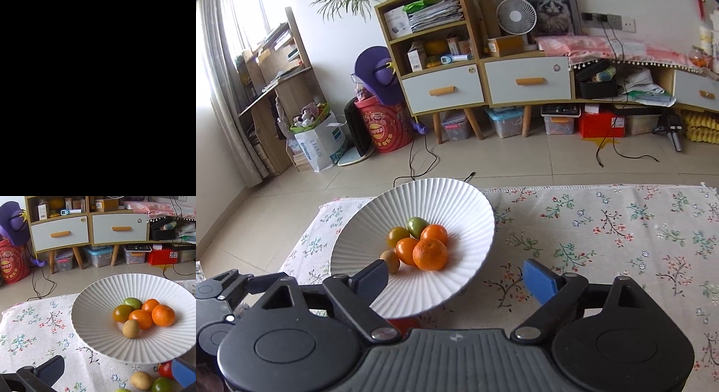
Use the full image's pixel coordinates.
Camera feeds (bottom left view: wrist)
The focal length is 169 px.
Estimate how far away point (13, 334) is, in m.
0.27
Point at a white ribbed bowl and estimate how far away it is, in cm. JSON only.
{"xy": [181, 345], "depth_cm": 20.4}
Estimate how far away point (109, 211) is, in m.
0.87
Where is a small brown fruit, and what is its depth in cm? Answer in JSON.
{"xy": [131, 329], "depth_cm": 23.6}
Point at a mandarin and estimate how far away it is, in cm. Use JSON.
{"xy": [163, 315], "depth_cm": 23.7}
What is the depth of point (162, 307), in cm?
24.2
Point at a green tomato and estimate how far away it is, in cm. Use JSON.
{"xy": [161, 385], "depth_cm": 18.2}
